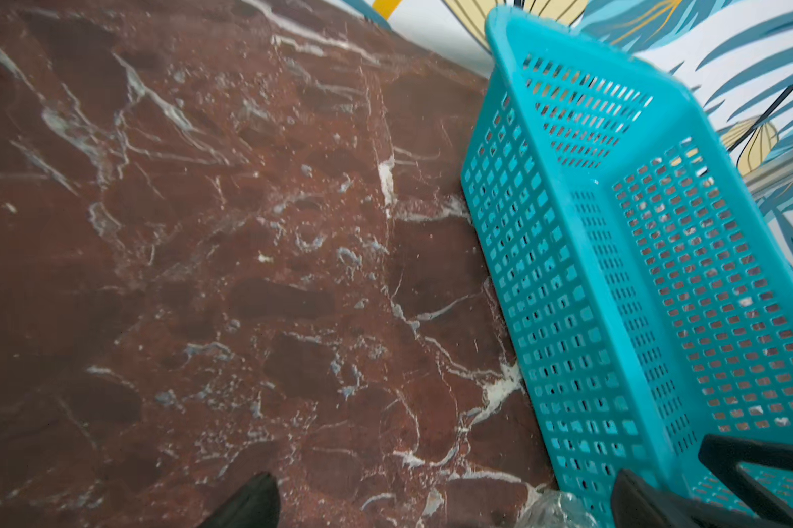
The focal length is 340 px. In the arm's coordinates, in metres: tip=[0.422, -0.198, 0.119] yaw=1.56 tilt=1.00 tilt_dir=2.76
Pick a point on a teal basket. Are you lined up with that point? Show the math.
Teal basket: at (671, 340)
Going straight down, the gripper lands at: (347, 474)
Offset right in the picture: about 0.312 m
Offset up in the picture: about 0.108 m
Picture right, in the arm's axes = (cos(yaw), sin(yaw)) = (cos(1.56), sin(1.56)) = (0.011, 1.000)
Picture up, in the arm's axes = (-sin(yaw), cos(yaw)) = (-1.000, 0.011)
Move = offset right * picture right + offset up * picture up = 0.312 * (0.011, 1.000) + 0.108 * (-1.000, 0.011) = (-0.105, 0.313) m
New position = tip + move = (0.422, -0.198) + (-0.105, 0.313) = (0.317, 0.115) m
Length of the move = sqrt((-0.105)^2 + 0.313^2) = 0.330 m
Lined up (within 0.02 m)? 0.330 >= 0.02, so no
